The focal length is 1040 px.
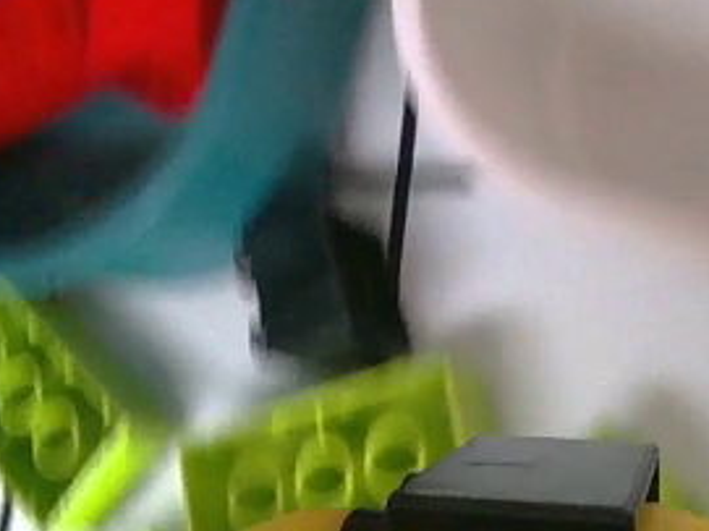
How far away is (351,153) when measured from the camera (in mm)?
251

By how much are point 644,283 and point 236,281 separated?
99 millimetres

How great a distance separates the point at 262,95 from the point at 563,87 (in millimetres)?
67

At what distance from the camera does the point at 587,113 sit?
0.726 feet

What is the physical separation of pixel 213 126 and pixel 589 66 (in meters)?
0.087

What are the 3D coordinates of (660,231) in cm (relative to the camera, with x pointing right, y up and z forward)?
(4.5, 0.5, 14.8)

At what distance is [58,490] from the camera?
0.246 m

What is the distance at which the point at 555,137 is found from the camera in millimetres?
220

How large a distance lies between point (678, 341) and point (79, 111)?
174 mm

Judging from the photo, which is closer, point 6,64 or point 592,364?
point 592,364

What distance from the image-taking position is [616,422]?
0.209 meters

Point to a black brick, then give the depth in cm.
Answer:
(514, 516), 7.6 cm

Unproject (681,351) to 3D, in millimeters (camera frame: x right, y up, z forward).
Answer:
(66, -17, 206)

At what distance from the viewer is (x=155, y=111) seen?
27.5 cm

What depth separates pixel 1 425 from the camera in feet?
0.844

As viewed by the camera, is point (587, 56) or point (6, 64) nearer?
point (587, 56)

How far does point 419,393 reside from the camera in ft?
0.679

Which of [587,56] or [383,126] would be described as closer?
[587,56]
